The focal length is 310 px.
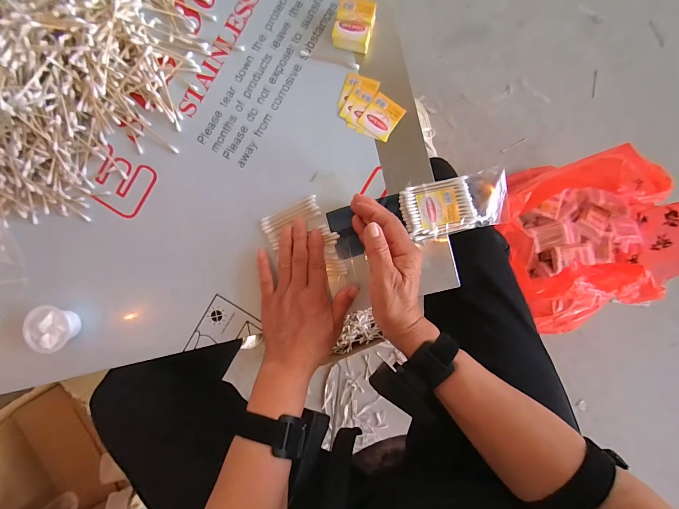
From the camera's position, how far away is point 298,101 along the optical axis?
374 mm

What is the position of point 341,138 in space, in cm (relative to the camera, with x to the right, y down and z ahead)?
(0.2, -13.8, 37.2)

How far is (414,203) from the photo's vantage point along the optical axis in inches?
14.03

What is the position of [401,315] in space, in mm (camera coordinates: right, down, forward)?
(60, 59, 300)

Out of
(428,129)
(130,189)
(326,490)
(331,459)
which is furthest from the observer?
(428,129)

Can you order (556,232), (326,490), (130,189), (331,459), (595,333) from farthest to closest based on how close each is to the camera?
(595,333) → (556,232) → (130,189) → (331,459) → (326,490)

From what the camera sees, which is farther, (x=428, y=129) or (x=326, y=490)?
(x=428, y=129)

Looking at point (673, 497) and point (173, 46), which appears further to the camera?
point (673, 497)

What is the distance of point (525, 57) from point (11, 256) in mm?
1141

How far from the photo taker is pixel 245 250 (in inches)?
15.07

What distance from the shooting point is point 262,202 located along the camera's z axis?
1.243ft

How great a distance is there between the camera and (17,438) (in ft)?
2.757

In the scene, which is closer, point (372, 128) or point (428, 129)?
point (372, 128)

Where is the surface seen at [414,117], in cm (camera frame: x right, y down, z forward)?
(8.8, -16.1, 36.5)

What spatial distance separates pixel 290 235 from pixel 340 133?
0.135 meters

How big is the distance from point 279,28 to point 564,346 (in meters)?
1.020

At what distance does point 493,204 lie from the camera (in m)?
0.358

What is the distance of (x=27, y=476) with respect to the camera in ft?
2.825

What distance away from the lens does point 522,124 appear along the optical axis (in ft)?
2.688

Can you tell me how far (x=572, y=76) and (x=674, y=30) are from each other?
10.34 inches

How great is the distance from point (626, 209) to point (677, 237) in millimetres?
97

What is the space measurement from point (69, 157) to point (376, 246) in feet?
1.249

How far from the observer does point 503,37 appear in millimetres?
846
